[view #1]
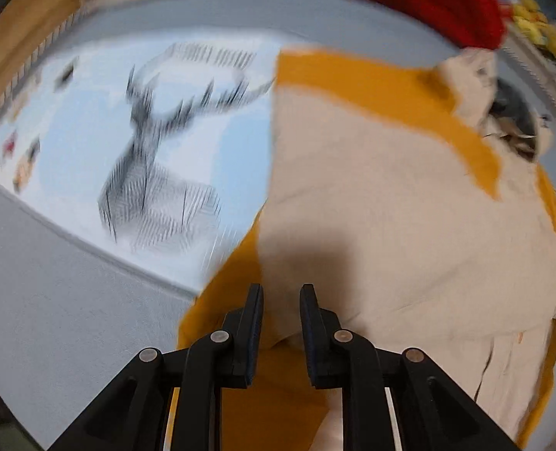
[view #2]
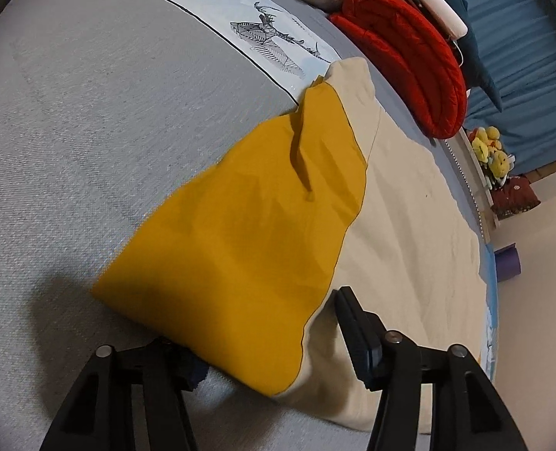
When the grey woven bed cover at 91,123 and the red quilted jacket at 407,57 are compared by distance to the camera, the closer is the grey woven bed cover.
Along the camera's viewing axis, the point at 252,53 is 23 cm out.
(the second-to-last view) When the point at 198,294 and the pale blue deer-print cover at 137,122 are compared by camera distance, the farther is the pale blue deer-print cover at 137,122.
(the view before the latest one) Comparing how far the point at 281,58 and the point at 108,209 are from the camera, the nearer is the point at 108,209.
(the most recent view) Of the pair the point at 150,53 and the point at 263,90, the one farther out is the point at 263,90.
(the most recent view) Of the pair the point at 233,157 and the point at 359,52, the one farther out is the point at 359,52.
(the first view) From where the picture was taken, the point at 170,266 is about 16 cm away.
